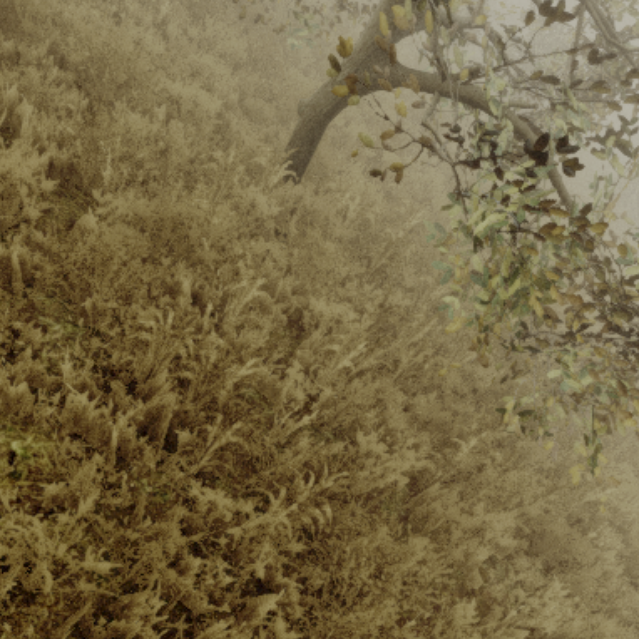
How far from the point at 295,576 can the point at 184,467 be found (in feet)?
3.10

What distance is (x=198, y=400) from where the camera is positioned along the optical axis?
349 cm

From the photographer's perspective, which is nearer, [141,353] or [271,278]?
[141,353]

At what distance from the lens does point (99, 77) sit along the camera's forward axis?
5602mm

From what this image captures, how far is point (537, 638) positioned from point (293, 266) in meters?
3.76

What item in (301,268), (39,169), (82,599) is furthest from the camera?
(301,268)

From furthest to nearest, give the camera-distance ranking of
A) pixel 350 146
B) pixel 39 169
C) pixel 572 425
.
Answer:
pixel 350 146 → pixel 39 169 → pixel 572 425

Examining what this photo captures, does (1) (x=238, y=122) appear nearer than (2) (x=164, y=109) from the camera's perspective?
No

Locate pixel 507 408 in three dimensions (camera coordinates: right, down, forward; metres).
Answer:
(1.44, 0.69, 3.89)

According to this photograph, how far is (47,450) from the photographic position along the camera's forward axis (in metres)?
3.14

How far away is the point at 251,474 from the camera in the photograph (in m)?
3.67

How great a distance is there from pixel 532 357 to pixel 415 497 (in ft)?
4.77

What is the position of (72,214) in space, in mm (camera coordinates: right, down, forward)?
(-1887, -769, 4590)

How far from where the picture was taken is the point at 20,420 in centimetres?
320

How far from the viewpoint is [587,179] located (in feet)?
58.2

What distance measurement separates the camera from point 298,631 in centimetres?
295

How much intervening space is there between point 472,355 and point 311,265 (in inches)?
75.4

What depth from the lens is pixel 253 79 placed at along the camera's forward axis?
7295mm

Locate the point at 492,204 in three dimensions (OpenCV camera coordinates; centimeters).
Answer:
(111, -71, 342)

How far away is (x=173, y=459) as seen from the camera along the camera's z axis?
3.47 meters

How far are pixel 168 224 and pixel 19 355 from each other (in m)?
1.49

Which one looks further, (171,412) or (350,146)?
(350,146)

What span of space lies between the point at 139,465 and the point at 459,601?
252 cm
